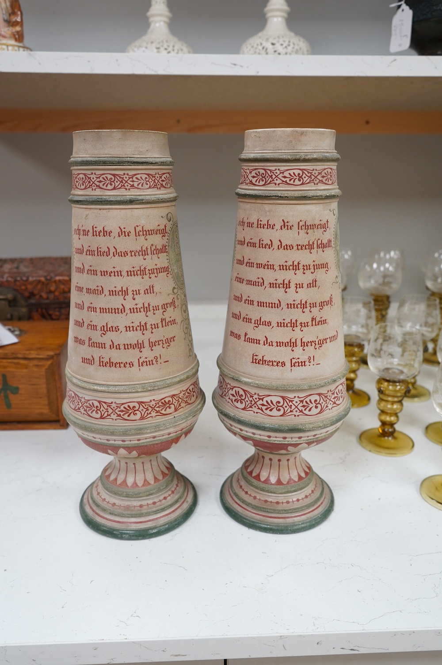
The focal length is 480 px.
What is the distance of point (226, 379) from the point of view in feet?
1.87

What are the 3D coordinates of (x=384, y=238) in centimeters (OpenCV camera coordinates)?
(45, -26, 133)

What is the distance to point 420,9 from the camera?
2.80ft

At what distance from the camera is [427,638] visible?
1.55ft

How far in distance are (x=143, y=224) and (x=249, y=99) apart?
2.12ft

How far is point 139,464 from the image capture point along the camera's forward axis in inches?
23.8

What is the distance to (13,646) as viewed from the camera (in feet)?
1.47

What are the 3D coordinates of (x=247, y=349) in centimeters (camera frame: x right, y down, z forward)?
(3, 2, 54)

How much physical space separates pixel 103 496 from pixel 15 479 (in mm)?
173

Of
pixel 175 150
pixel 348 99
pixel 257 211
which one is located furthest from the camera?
pixel 175 150

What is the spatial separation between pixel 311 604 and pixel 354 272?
39.8 inches

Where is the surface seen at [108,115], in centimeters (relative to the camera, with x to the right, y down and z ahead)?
(-27, -52, 115)

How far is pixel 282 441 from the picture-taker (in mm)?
546

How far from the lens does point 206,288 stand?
136 centimetres

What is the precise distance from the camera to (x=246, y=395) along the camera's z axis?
544 mm

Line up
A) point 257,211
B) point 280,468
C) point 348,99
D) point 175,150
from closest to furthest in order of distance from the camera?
point 257,211
point 280,468
point 348,99
point 175,150

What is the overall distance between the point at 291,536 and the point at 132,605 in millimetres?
207

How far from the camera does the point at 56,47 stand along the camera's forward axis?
111 centimetres

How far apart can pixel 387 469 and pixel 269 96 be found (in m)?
0.74

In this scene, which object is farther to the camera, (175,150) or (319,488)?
(175,150)

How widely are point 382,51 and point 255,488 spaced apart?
1.09 m

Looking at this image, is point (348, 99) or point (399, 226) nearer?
point (348, 99)

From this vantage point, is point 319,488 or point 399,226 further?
point 399,226
